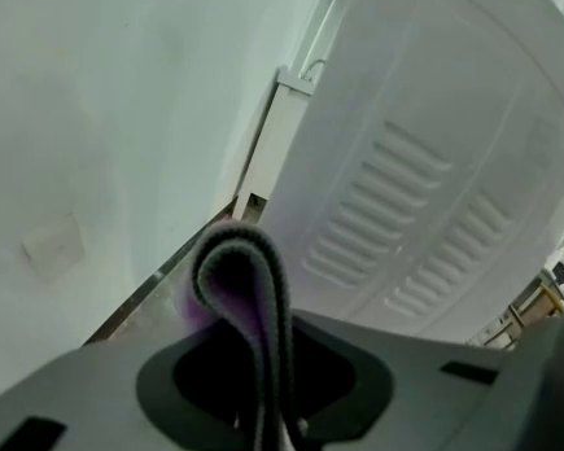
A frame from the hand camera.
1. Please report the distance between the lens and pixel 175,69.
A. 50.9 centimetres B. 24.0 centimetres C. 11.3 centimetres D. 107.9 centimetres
B
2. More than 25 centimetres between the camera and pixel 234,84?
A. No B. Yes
B
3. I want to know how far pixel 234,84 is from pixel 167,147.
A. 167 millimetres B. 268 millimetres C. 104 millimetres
B
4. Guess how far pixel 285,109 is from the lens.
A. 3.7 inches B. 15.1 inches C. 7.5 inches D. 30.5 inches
D
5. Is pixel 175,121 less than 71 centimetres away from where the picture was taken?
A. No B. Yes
B
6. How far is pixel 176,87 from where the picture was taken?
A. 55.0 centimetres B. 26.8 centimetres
B
